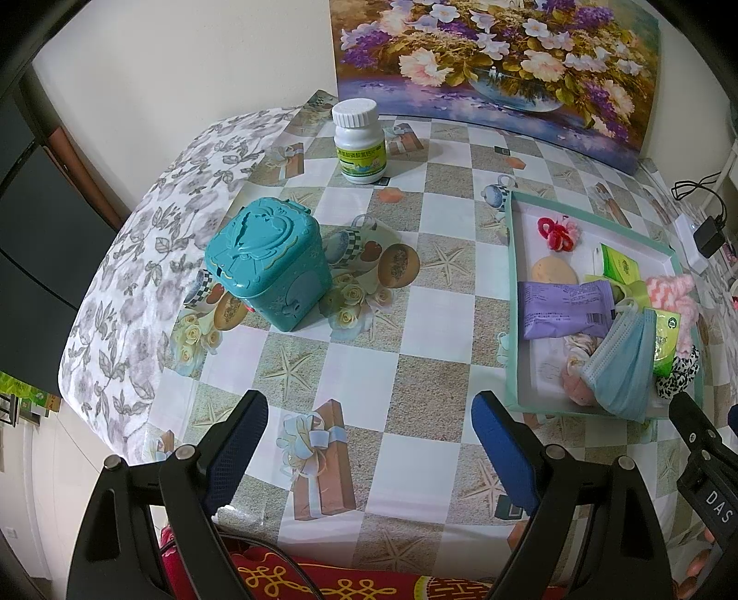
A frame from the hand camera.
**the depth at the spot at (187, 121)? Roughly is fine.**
around 0.54m

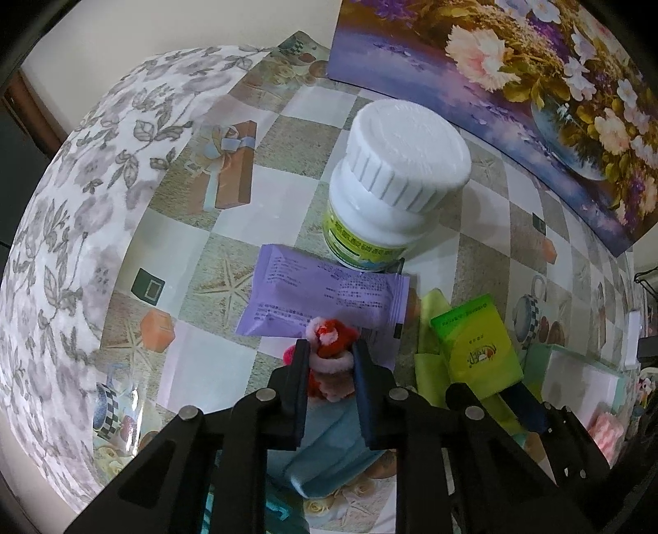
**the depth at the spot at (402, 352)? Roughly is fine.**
around 0.17m

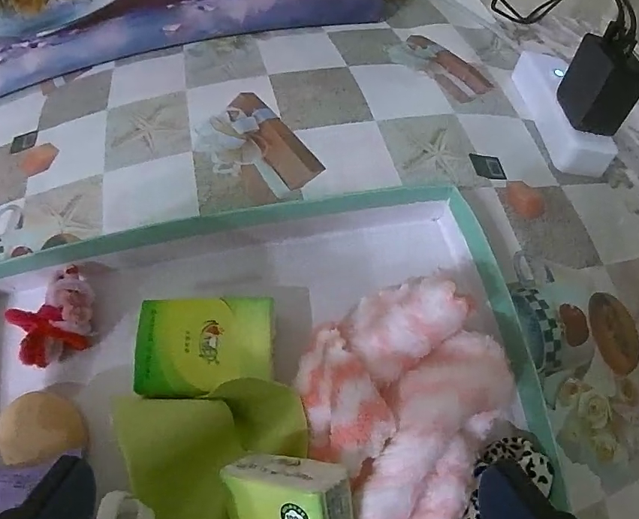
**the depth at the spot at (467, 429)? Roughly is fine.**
around 0.17m

